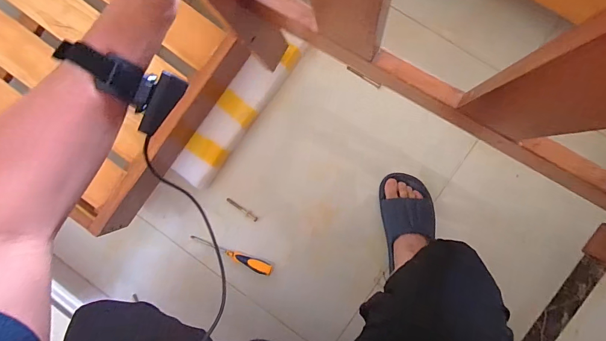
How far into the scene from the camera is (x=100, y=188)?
703 millimetres

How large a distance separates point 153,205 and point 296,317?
1.500 ft

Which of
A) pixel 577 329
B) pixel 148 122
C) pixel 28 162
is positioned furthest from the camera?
pixel 577 329

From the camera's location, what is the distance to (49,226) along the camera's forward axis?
1.006 feet

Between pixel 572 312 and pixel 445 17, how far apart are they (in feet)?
2.207

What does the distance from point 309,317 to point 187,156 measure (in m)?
0.487

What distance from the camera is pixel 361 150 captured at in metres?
1.171

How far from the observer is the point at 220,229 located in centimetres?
89.0

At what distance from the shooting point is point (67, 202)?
1.056 feet

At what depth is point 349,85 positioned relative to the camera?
1.106m

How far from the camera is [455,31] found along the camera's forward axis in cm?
77.6

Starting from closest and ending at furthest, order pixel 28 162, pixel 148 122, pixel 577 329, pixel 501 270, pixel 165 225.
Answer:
1. pixel 28 162
2. pixel 148 122
3. pixel 577 329
4. pixel 501 270
5. pixel 165 225

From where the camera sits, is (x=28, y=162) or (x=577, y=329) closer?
(x=28, y=162)

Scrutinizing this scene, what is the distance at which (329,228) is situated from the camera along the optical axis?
883 millimetres

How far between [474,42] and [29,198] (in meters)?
0.828

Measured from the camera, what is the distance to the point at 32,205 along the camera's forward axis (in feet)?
0.964

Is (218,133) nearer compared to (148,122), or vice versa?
(148,122)

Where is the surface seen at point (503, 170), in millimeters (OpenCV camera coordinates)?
(458, 1, 792)

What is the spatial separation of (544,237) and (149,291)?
0.962 metres

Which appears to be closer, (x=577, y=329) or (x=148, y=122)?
(x=148, y=122)

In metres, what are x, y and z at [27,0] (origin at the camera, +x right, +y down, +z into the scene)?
(-0.544, -0.335, 0.683)

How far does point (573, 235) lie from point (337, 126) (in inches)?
27.20

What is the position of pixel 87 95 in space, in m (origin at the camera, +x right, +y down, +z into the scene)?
(-0.189, -0.066, 0.304)
